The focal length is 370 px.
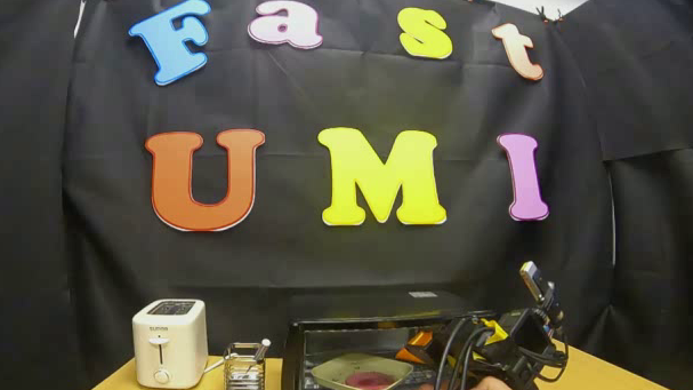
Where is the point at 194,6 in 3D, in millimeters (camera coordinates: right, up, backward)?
(-425, 722, -973)

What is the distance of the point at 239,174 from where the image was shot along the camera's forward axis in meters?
0.897

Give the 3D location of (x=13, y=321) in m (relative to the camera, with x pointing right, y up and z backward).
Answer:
(-0.718, -0.297, -0.502)

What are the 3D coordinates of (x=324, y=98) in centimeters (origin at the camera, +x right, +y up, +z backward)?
(-4.7, 30.2, -98.7)

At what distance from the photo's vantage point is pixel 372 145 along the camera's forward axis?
98.4 cm

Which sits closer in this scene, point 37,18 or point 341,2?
point 37,18

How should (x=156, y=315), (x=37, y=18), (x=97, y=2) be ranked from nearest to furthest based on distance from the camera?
(x=156, y=315), (x=37, y=18), (x=97, y=2)

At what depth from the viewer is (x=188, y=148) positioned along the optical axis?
88.3 cm

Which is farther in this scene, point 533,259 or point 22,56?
point 533,259

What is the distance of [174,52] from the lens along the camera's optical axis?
3.068ft

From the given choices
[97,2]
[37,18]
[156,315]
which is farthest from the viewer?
[97,2]

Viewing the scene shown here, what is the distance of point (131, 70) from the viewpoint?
89.5cm

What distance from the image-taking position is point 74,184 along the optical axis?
75.7 cm

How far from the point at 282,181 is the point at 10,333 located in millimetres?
791

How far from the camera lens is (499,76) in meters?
1.050

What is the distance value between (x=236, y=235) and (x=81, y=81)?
0.682 meters

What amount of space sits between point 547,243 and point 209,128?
1027 millimetres

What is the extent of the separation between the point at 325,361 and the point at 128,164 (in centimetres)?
73.2

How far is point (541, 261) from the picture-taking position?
959mm

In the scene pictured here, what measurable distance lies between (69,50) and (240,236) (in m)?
0.801

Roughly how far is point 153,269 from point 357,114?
715 millimetres

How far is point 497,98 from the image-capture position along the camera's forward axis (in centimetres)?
103.6

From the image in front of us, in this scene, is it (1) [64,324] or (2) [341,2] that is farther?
(2) [341,2]
